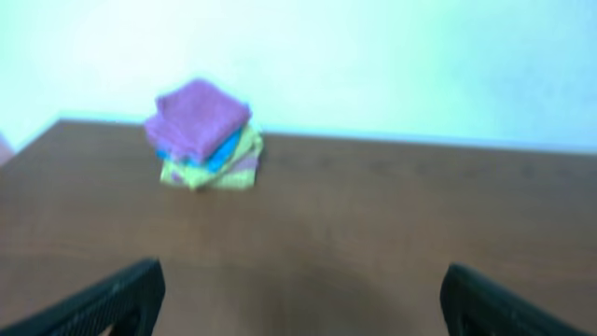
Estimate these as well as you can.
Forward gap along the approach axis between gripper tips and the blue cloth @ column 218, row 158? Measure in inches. 15.5
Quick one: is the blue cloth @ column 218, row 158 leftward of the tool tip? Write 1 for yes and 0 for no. 1
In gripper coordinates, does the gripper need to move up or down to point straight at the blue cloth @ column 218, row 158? down
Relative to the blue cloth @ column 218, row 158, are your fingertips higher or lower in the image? lower
